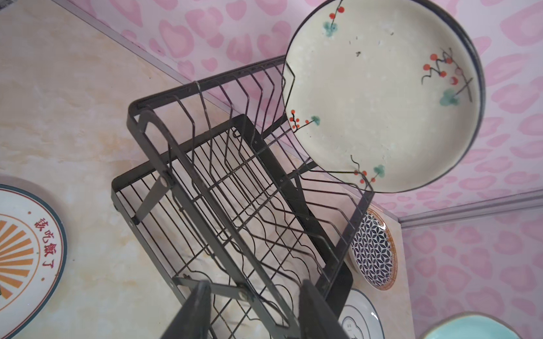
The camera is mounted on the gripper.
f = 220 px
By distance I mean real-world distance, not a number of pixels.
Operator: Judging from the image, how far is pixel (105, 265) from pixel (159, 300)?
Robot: The actual distance between pixel (105, 265) and pixel (159, 300) is close to 9.1 centimeters.
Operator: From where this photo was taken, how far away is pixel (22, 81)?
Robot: From the lens, pixel (22, 81) is about 29.9 centimeters away.
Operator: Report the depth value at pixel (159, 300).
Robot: Seen from the camera, pixel (159, 300) lies at a depth of 31.7 centimeters.
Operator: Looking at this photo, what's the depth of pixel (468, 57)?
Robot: The camera is separated from pixel (468, 57) by 16.6 centimeters.
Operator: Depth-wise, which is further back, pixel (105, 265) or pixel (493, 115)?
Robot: Out of pixel (105, 265) and pixel (493, 115), the one further from the camera is pixel (493, 115).
